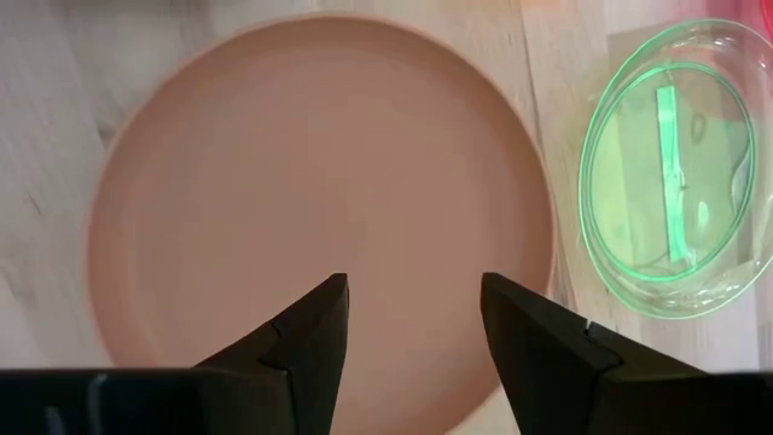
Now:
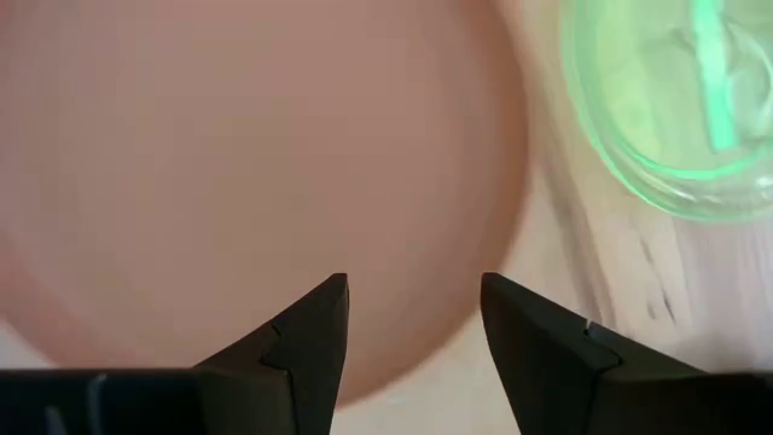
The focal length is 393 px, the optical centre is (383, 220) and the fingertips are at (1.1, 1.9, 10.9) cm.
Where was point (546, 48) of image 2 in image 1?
[558, 181]
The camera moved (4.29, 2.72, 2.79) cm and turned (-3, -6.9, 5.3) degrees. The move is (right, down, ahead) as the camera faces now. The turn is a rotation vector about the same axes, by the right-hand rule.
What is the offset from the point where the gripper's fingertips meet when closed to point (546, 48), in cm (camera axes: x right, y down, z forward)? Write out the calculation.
Same point in image 1: (558, 181)
Lens distortion: small
With the camera's turn undone = (558, 181) rotated by (3, 6.9, -5.3) degrees = (614, 137)
Shift in y = 137 − 48 = 89 px
Pixels from centre = 137 − 220 = -83 px
Depth = (focal length × move down − pixels from centre × move ahead) / shift = (393 × 2.72 − (-83) × 2.79) / 89 = (1068.96 − (-231.57)) / 89 = 1300.53 / 89 = 14.6 cm
Right of the camera = (x − centre x) × depth / focal length = (546 − 383) × 14.6 / 393 = 6.1 cm
Down from the camera = (y − centre y) × depth / focal length = (48 − 220) × 14.6 / 393 = -6.4 cm
Offset = (right, down, depth) − fingertips = (6.1, -6.4, 14.6) − (1.1, 1.9, 10.9) = (5.0, -8.3, 3.7) cm
Between the fingers? no
